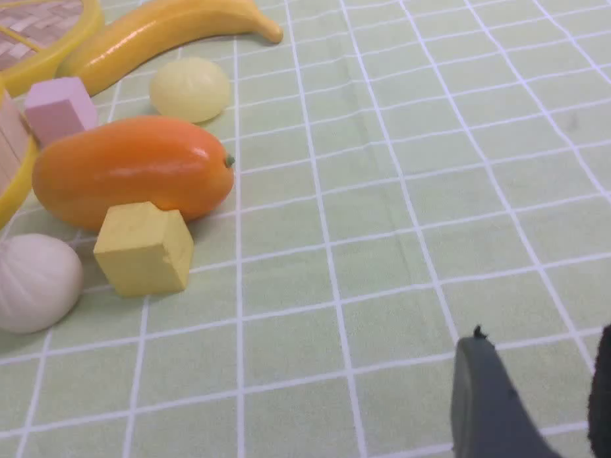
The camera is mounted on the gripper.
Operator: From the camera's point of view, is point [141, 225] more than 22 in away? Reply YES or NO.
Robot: NO
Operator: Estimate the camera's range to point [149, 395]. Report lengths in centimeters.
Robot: The depth is 27.6 cm.
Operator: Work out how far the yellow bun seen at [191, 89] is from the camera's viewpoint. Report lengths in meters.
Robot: Maybe 0.425 m.
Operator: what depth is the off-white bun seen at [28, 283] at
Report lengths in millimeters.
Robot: About 297 mm from the camera.
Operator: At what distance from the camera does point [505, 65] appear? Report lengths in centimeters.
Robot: Around 41.6 cm.
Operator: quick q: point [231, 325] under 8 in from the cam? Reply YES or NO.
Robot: NO
